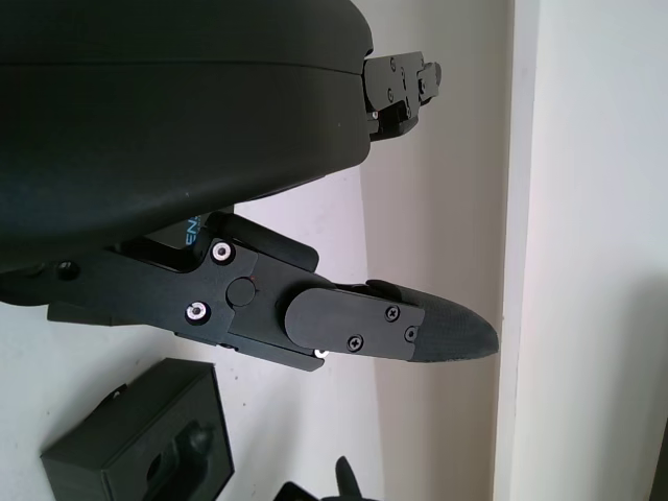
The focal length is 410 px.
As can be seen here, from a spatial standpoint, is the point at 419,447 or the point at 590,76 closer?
the point at 590,76

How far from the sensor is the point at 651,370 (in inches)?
19.41

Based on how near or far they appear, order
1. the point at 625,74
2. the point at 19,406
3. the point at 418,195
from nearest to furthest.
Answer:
the point at 19,406 → the point at 625,74 → the point at 418,195

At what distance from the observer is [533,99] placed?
1.408ft

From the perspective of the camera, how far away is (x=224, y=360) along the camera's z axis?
0.313 metres

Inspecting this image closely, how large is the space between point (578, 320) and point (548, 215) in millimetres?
142

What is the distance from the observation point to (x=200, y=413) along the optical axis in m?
0.230

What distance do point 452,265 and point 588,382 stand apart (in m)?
0.227

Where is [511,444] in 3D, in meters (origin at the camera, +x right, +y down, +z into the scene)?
(0.253, 0.280, 0.575)

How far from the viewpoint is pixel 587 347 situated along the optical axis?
0.510 m

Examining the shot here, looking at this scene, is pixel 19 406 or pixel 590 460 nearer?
pixel 19 406

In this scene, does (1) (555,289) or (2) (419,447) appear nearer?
(1) (555,289)

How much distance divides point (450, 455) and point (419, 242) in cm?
38.3

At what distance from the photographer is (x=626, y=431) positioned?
0.530 meters

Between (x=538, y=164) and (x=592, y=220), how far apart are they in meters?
0.089

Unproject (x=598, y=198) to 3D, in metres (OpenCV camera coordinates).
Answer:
(0.294, -0.053, 0.450)

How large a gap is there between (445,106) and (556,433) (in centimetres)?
47.0

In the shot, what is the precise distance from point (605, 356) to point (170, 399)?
1.706 feet

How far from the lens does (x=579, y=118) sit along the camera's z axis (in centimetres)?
43.1

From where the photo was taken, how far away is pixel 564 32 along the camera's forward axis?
0.410m

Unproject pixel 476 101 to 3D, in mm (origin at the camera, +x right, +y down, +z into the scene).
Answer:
(168, -171, 480)

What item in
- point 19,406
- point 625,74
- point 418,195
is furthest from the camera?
point 418,195

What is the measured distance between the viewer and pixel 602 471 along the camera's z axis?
56.2cm
